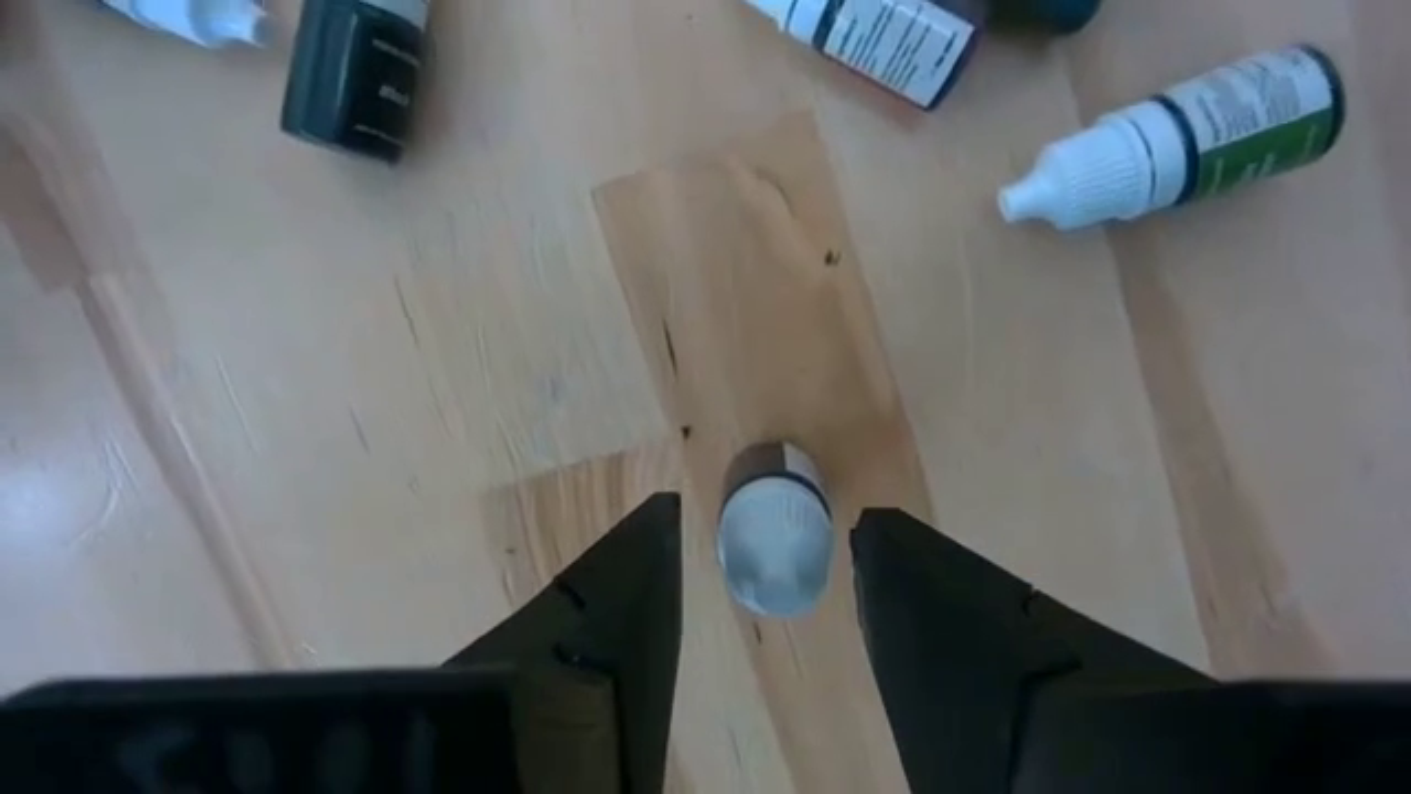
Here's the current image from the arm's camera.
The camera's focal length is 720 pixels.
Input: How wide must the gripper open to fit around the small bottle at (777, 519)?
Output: 1.7 cm wide.
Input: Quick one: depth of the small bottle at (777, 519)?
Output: 10.8 cm or so.
